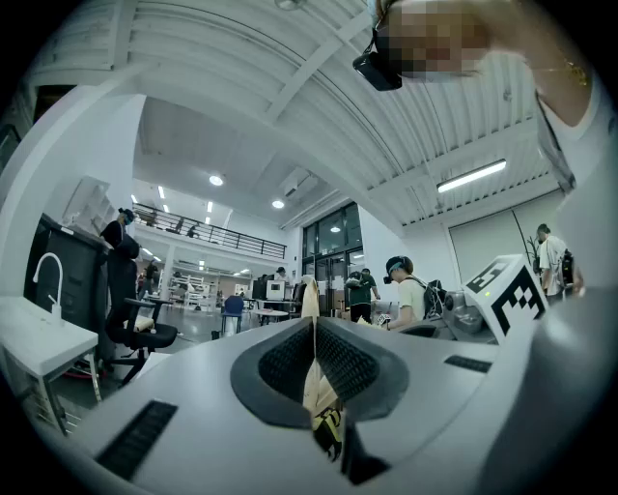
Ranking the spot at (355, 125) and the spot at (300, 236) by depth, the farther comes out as the spot at (300, 236).
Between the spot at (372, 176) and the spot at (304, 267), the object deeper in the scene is the spot at (304, 267).
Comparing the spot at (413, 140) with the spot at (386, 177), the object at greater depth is the spot at (386, 177).
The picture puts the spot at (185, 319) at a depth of 2.88 m.
